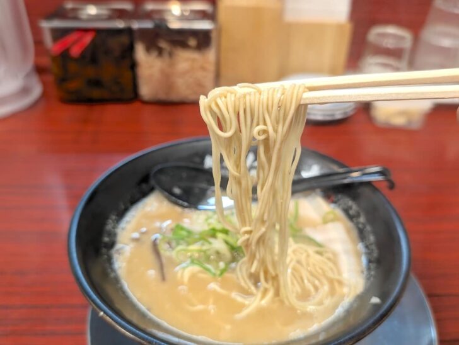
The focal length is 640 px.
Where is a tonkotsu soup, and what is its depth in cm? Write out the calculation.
Location: (213, 265)
Edges: (115, 264), (362, 277)
Size in the image = sqrt((362 - 115)^2 + (277 - 264)^2) = 247 px
Real size: about 17.5 cm
Distance = focal length * real size / size in the image = 640 * 17.5 / 247 = 45.3 cm
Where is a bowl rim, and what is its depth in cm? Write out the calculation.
Location: (161, 338)
Edges: (67, 250), (408, 272)
Size in the image = sqrt((408 - 67)^2 + (272 - 250)^2) = 342 px
Real size: about 20.6 cm
Distance = focal length * real size / size in the image = 640 * 20.6 / 342 = 38.5 cm
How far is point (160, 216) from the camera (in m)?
0.492
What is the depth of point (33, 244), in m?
0.487
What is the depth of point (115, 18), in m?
0.636
